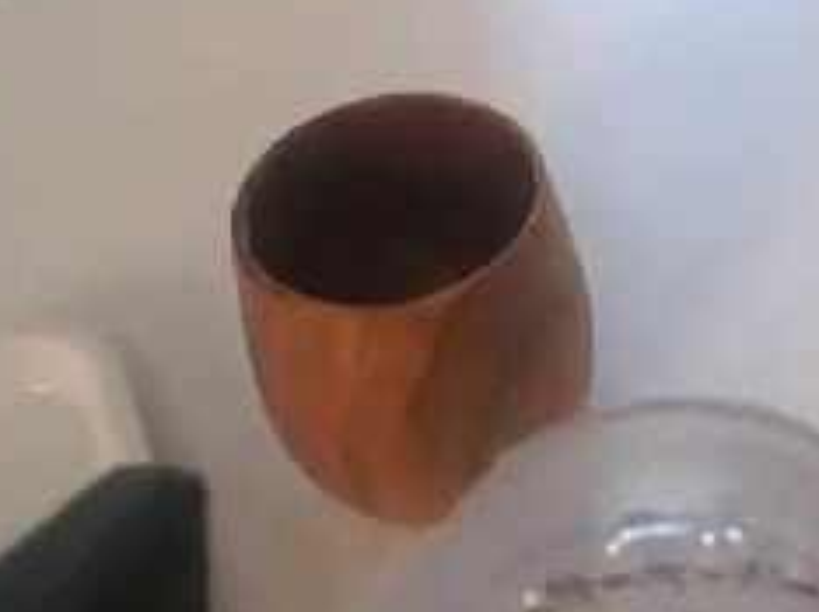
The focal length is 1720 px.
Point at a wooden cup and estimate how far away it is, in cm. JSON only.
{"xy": [463, 372], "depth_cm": 35.4}
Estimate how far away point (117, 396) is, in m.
0.425
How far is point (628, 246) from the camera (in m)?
0.459
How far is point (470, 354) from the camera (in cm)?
35.3
